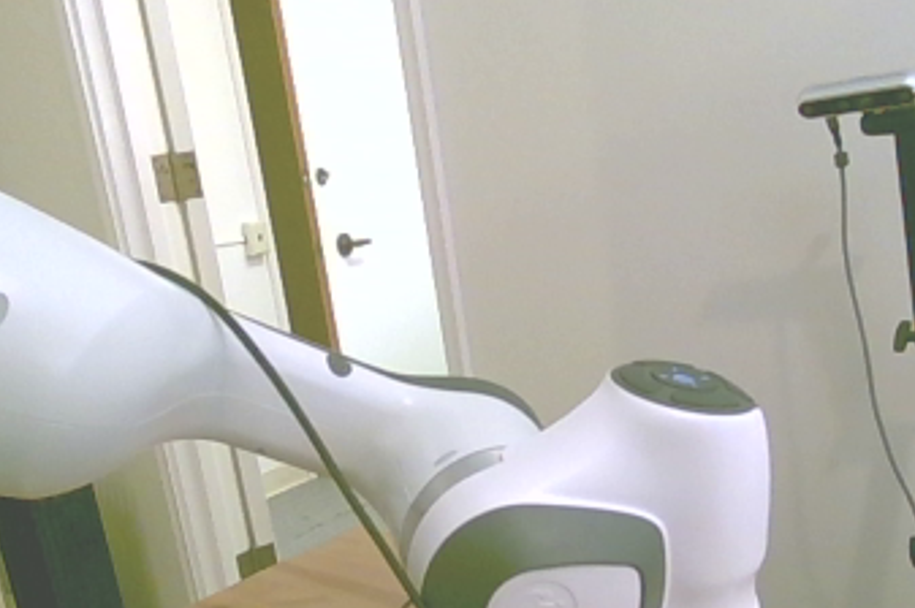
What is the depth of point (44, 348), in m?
0.359
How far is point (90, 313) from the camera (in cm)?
37.2
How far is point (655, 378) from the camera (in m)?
0.472
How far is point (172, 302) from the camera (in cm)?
42.1
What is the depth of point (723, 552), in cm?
47.7
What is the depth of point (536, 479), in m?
0.456
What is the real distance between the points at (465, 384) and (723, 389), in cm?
15.0
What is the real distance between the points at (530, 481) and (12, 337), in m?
0.209
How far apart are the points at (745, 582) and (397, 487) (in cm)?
17.1
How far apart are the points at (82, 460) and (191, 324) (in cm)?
7.6
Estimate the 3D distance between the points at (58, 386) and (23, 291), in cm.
3.4
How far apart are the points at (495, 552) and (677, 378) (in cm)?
11.6
